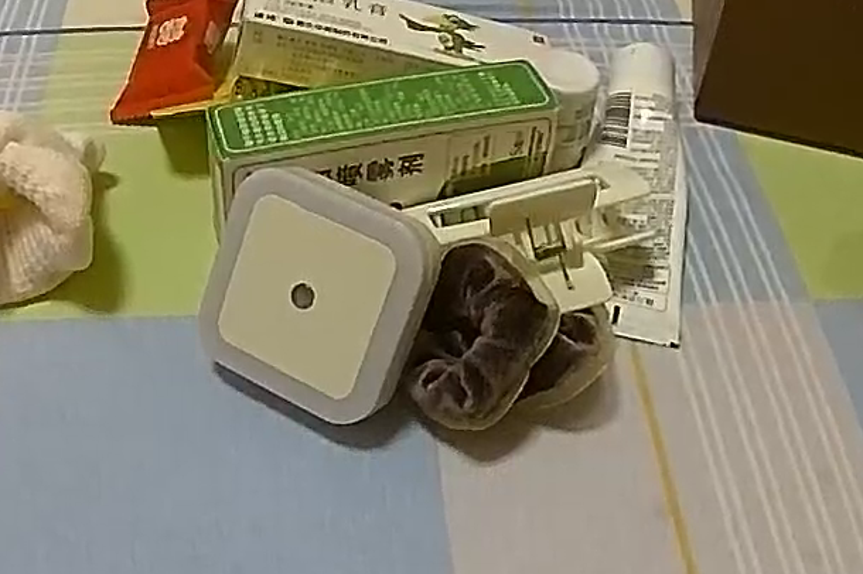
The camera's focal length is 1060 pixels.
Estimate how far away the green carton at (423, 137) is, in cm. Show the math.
Physical size: about 11.6 cm
Endpoints: (210, 169), (556, 118)
Apparent size = sqrt((556 - 210)^2 + (169 - 118)^2) = 350 px
Distance = focal length * physical size / apparent size = 1060 * 11.6 / 350 = 35.1 cm
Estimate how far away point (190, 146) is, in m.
0.400
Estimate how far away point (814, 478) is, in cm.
33.1
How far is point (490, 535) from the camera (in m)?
0.311
